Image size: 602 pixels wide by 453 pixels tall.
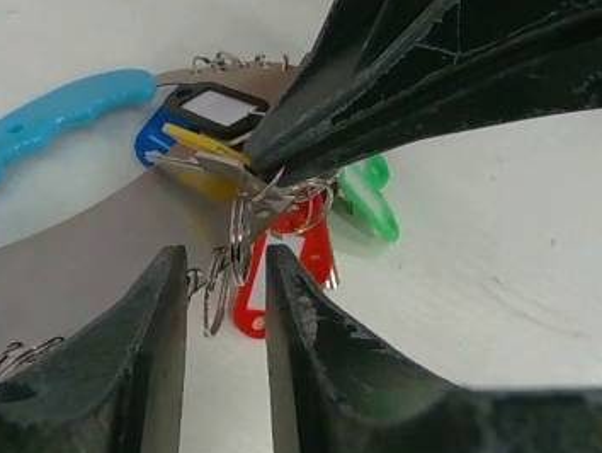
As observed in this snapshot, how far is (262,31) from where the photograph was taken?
0.301 m

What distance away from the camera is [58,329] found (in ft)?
0.551

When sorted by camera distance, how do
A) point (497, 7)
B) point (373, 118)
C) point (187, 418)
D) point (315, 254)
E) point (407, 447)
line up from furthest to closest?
1. point (315, 254)
2. point (187, 418)
3. point (373, 118)
4. point (497, 7)
5. point (407, 447)

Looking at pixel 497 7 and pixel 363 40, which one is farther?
pixel 363 40

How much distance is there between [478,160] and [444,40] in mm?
205

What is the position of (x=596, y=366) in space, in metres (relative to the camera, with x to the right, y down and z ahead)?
(0.121, 0.057, 0.292)

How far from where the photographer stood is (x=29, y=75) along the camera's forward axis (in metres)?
0.250

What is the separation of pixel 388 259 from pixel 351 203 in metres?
0.029

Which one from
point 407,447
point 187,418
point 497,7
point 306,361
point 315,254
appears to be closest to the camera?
point 407,447

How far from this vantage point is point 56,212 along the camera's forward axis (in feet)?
0.763

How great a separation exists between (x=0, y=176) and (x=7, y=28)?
0.074m

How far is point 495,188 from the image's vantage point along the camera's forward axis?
12.30 inches

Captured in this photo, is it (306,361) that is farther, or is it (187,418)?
(187,418)

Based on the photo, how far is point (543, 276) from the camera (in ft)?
0.987

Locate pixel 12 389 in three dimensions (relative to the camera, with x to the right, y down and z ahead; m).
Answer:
(-0.032, 0.018, 0.072)

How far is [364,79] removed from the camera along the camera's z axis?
0.130m

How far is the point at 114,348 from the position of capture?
0.288ft

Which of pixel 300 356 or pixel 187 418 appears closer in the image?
pixel 300 356

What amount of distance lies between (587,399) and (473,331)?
249 mm

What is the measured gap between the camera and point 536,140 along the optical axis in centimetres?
33.5

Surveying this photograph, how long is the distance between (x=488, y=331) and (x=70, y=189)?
174mm

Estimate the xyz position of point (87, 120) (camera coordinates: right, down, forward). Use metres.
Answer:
(-0.081, -0.040, 0.242)

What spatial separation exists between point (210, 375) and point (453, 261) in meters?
0.116
